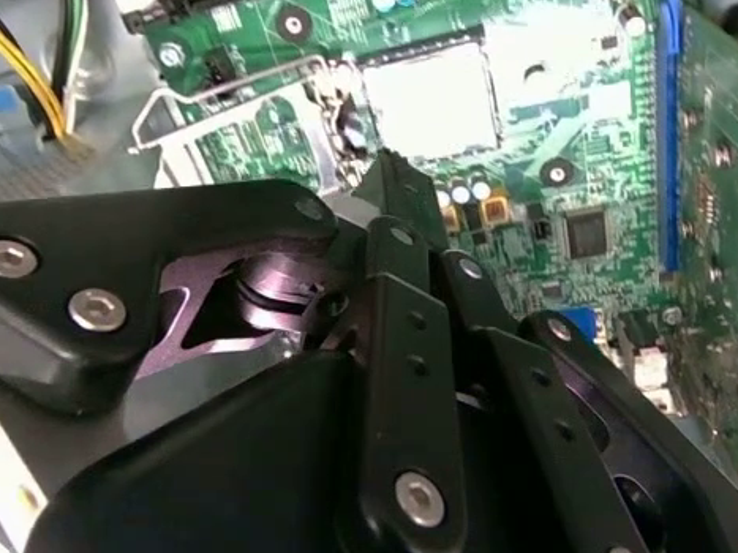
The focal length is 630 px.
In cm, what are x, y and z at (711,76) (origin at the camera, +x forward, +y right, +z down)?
(16.3, 9.1, -5.3)

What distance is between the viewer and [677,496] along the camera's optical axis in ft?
0.325

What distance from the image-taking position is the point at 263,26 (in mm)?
197

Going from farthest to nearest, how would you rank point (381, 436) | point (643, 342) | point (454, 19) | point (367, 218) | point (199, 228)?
point (643, 342), point (454, 19), point (367, 218), point (199, 228), point (381, 436)

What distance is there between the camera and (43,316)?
0.068 metres

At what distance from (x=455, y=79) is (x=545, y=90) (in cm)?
3.1

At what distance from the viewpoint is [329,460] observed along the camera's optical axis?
75mm

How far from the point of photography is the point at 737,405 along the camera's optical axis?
0.201 metres

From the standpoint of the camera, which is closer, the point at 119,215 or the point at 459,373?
the point at 119,215

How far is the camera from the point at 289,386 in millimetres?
81

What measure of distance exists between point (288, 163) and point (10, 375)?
0.167m

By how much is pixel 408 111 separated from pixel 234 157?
0.067m

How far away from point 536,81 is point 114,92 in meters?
0.150

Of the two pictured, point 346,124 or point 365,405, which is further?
point 346,124

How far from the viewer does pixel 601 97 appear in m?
0.206

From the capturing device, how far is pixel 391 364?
0.083m

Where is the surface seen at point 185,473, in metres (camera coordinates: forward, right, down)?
(0.064, -0.019, 0.020)

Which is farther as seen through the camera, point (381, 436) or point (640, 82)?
point (640, 82)

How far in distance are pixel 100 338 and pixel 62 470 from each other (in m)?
0.014

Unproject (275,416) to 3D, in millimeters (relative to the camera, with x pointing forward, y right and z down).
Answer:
(76, -11, 17)

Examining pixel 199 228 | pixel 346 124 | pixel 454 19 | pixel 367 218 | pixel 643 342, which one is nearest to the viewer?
pixel 199 228

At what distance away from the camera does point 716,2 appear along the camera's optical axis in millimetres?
160

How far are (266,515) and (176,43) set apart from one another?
178 mm
